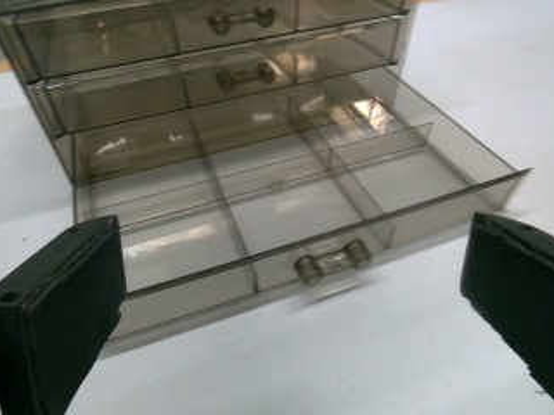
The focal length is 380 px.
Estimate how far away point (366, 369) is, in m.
0.153
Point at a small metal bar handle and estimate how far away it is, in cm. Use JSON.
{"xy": [222, 21], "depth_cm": 19.8}
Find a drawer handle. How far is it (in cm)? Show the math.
Pixel: (314, 267)
Edge pixels: (298, 274), (367, 250)
Span in pixels = sqrt((367 - 298)**2 + (274 - 250)**2) = 73 px
Actual span ~ 3.4 cm
Distance from the camera = focal length * actual span / span in pixels = 380 * 3.4 / 73 = 17.7 cm
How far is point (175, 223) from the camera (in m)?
0.214
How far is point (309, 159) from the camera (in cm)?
24.8
